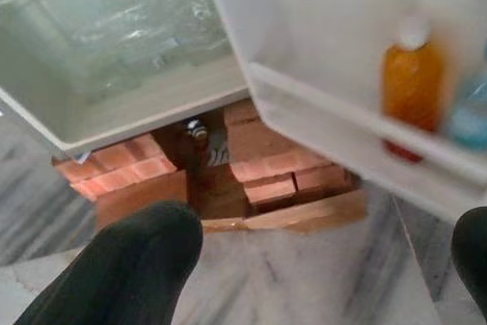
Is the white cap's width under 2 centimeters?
No
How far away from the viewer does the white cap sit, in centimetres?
40.8
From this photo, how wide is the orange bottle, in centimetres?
6.0
